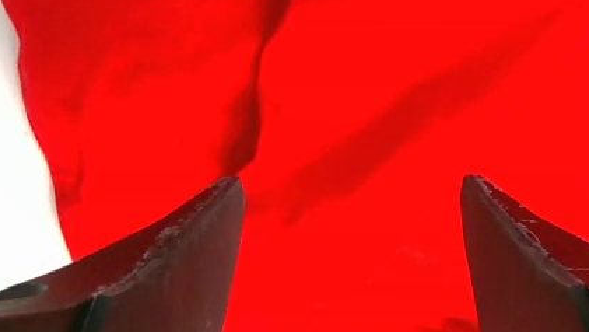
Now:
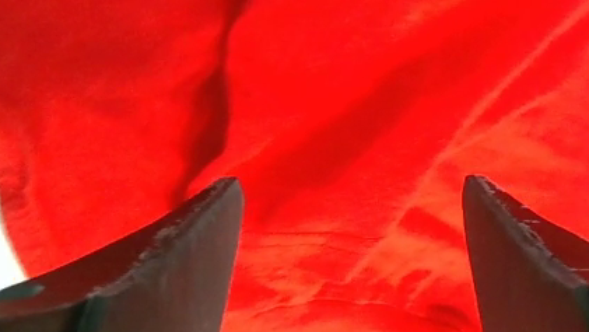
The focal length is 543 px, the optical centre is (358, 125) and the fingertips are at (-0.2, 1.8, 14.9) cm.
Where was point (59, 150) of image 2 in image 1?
[111, 152]
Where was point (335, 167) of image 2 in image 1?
[356, 177]
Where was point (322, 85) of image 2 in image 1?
[345, 101]
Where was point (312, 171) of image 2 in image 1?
[335, 180]
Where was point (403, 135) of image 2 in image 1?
[423, 148]
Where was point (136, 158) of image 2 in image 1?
[178, 161]
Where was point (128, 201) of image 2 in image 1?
[169, 200]
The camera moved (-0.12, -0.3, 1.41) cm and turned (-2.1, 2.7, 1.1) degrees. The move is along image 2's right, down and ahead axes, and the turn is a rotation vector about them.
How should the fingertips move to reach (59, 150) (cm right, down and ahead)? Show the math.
Same point in image 1: (111, 152)
Lens distortion: small
Corrected for the turn = (111, 152) rotated by (2.1, -2.7, -1.1) degrees = (80, 138)
Shift in x = 80 - 59 = 21 px
Pixels from centre = 80 - 358 = -278 px
Depth = (focal length · move right - pixels from centre · move ahead) / shift = (543 · (-0.12) - (-278) · 1.41) / 21 = (-65.16 - (-391.98)) / 21 = 326.82 / 21 = 15.6 cm
Right of the camera = (x - centre x) · depth / focal length = (59 - 358) · 15.6 / 543 = -8.6 cm
Down from the camera = (y - centre y) · depth / focal length = (150 - 125) · 15.6 / 543 = 0.7 cm
From the fingertips = (right, down, depth) - fingertips = (-8.6, 0.7, 15.6) - (-0.2, 1.8, 14.9) = (-8.4, -1.1, 0.7) cm
Between the fingers? no
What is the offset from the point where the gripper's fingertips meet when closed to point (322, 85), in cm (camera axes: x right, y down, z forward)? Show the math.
Same point in image 1: (345, 101)
Lens distortion: small
Corrected for the turn = (345, 101) rotated by (2.1, -2.7, -1.1) degrees = (319, 81)
Shift in y = 81 - 85 = -4 px, too small to triangulate
Depth by eye ≈ 18.8 cm
Right of the camera = (x - centre x) · depth / focal length = (322 - 358) · 18.8 / 543 = -1.2 cm
Down from the camera = (y - centre y) · depth / focal length = (85 - 125) · 18.8 / 543 = -1.4 cm
From the fingertips = (right, down, depth) - fingertips = (-1.2, -1.4, 18.8) - (-0.2, 1.8, 14.9) = (-1.0, -3.2, 3.9) cm
Between the fingers? no
